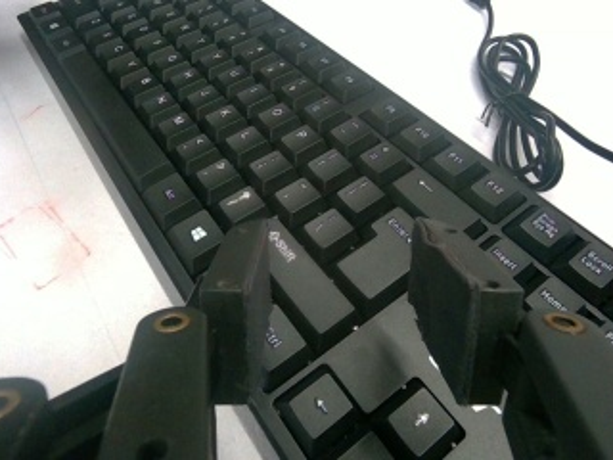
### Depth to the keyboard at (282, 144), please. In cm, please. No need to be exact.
17 cm

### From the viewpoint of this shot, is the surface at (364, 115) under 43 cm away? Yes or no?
yes

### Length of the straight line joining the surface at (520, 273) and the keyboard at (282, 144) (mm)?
101 mm

